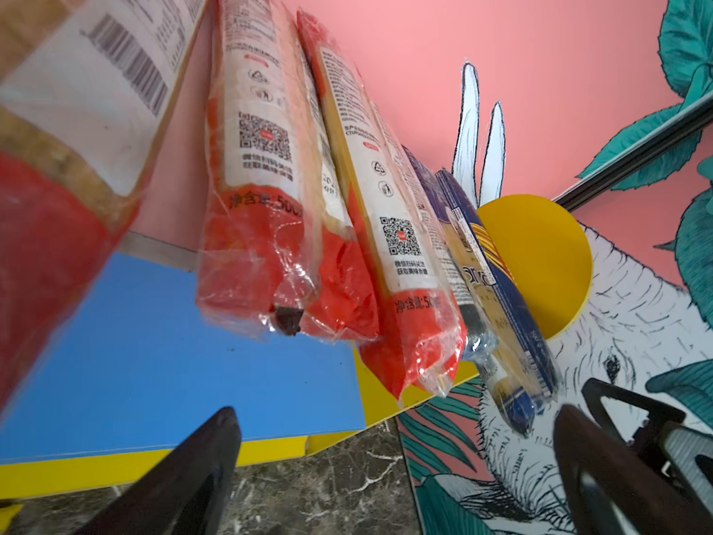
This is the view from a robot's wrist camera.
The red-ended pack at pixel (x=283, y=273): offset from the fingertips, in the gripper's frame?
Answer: Left: 41 millimeters; up: 24 millimeters; forward: 39 millimeters
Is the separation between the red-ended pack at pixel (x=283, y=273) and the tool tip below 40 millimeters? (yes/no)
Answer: No
